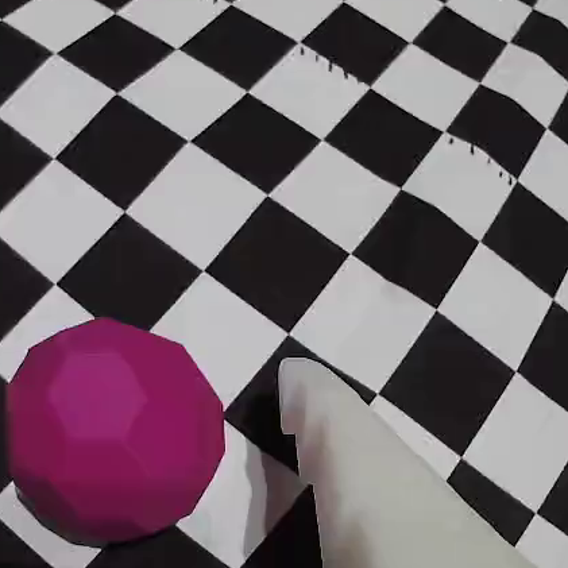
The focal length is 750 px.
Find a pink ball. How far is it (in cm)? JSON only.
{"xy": [118, 418], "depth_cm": 9.4}
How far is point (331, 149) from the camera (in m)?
0.15
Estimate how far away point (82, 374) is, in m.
0.10
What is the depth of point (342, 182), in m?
0.15
